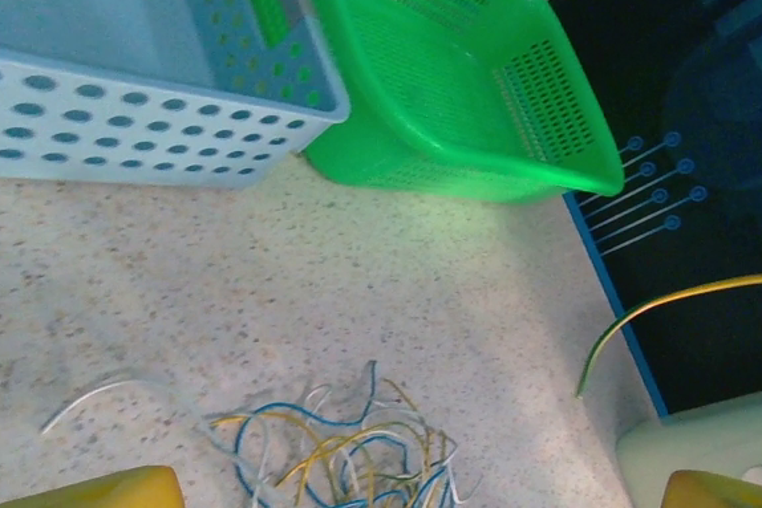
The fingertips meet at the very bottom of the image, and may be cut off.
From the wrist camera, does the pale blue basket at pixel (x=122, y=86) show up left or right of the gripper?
Easy: left.

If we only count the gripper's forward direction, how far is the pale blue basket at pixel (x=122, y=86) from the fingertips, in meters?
0.124 m.

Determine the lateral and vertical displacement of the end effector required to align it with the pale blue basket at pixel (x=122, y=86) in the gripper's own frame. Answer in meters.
Move 0.104 m to the left and 0.061 m up.

